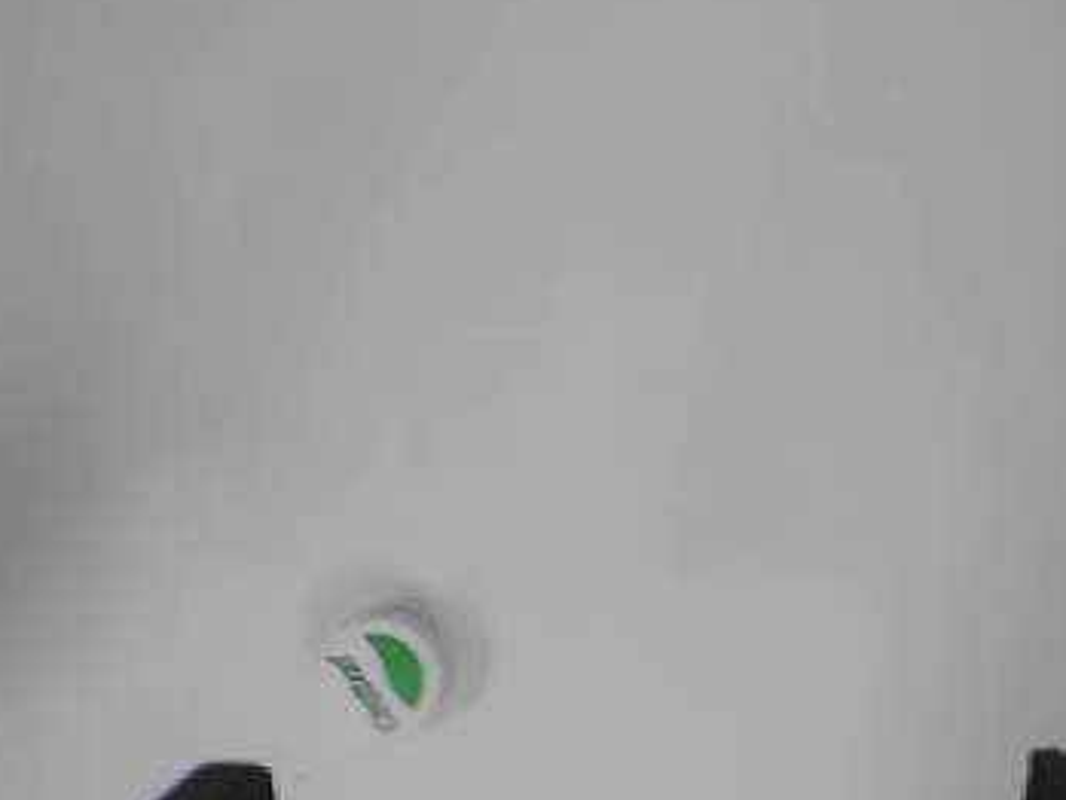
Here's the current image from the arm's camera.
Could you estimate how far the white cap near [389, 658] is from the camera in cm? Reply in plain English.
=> Looking through the camera, the white cap near [389, 658] is about 36.1 cm away.
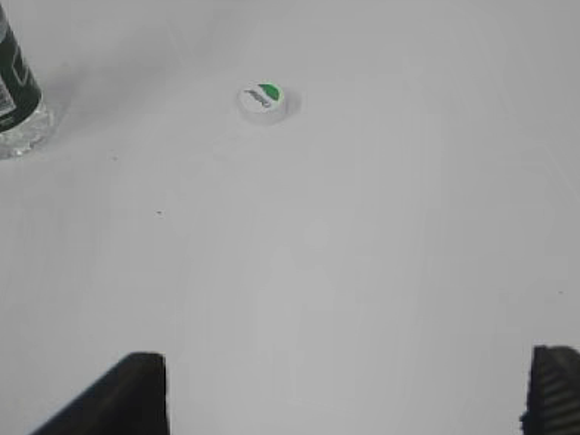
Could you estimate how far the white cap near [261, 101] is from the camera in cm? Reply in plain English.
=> Looking through the camera, the white cap near [261, 101] is about 49.7 cm away.
